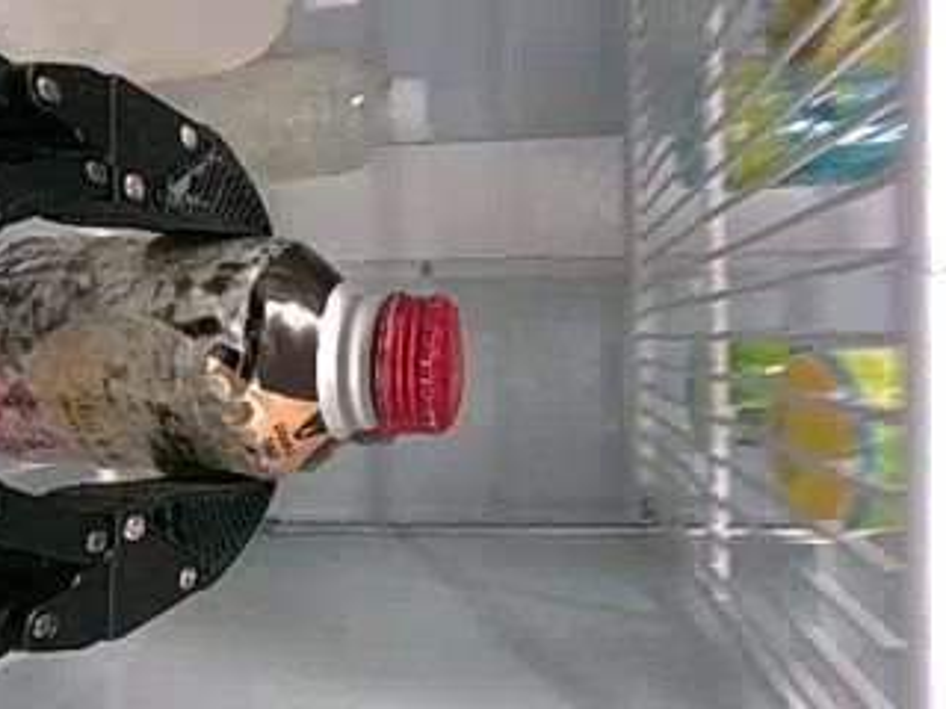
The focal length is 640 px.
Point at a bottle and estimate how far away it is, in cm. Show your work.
Pixel: (305, 110)
Endpoints: (282, 55), (300, 178)
Size in the image = √((300 - 282)² + (178 - 55)²) = 124 px
Real size ≈ 5.6 cm
Distance from the camera = focal length × real size / size in the image = 640 × 5.6 / 124 = 28.9 cm
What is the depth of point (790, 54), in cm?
18.9
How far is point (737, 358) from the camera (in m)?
0.284
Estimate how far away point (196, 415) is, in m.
0.159
